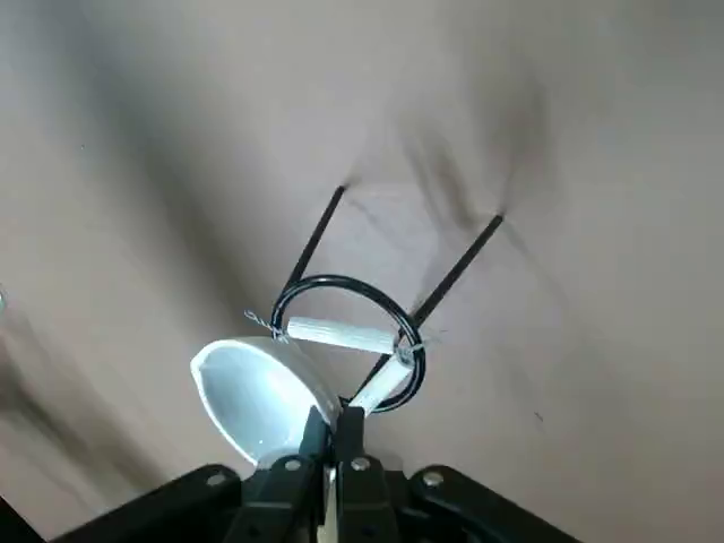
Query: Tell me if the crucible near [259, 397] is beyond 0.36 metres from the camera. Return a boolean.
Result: false
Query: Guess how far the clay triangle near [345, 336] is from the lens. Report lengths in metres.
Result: 0.229 metres
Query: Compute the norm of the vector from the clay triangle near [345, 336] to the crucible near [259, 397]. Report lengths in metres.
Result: 0.062 metres
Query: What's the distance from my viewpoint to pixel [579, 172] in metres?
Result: 0.256 metres
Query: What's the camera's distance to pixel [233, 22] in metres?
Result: 0.286 metres
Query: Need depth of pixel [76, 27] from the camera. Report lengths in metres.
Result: 0.332 metres
